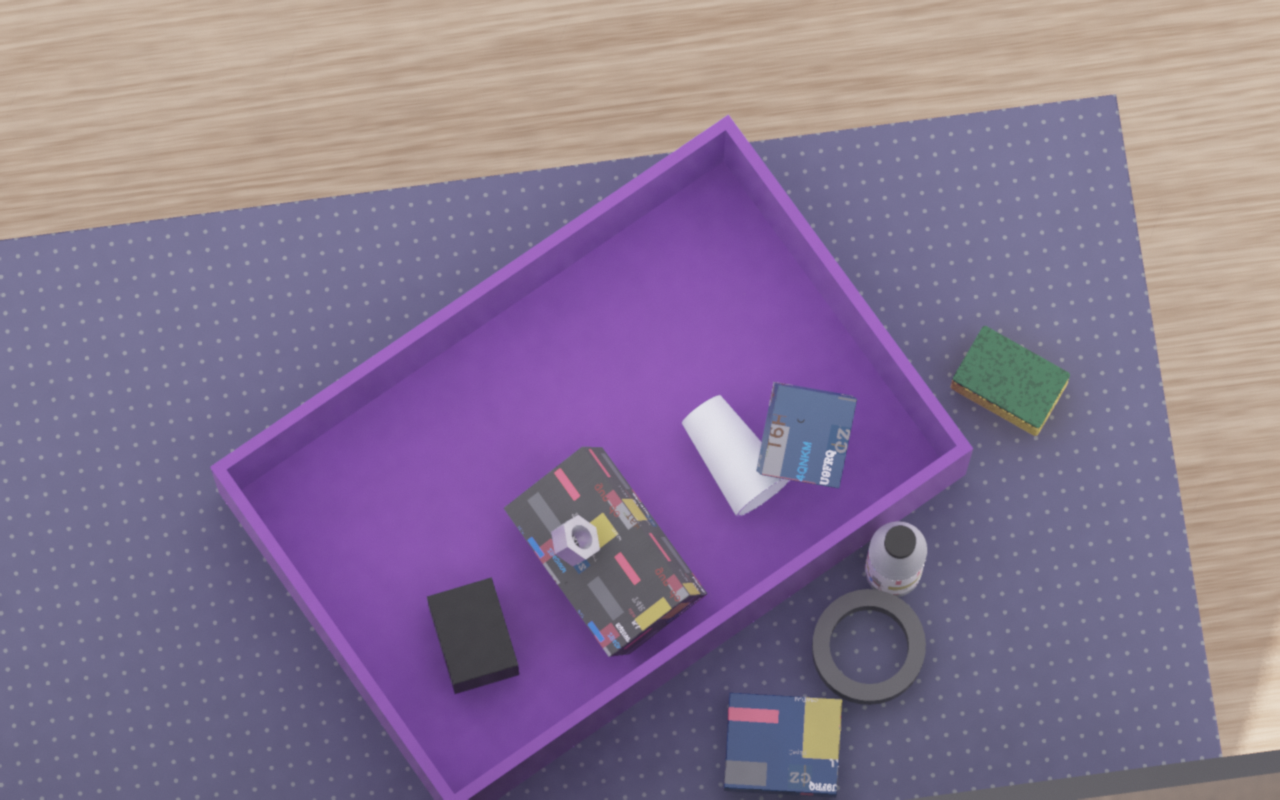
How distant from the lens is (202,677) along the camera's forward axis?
5.450 meters

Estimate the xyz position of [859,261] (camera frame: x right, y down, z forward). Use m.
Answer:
(0.214, -0.135, 5.542)

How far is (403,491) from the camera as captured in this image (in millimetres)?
5487

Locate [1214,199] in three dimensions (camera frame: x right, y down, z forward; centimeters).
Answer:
(64.3, -22.5, 637.1)

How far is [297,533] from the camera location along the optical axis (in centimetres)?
547.8

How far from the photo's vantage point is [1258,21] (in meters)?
6.416

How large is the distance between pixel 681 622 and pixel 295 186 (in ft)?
3.613

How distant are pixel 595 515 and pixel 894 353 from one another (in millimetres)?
323

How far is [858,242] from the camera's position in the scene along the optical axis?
5546 millimetres

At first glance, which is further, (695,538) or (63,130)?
(63,130)

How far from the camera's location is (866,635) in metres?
5.462

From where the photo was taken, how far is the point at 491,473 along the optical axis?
5492 mm

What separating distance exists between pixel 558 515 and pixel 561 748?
0.221 meters

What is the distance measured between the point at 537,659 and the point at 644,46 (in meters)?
1.158

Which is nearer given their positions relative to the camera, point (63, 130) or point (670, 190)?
point (670, 190)

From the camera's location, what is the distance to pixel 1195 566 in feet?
20.602

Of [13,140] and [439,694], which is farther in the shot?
[13,140]
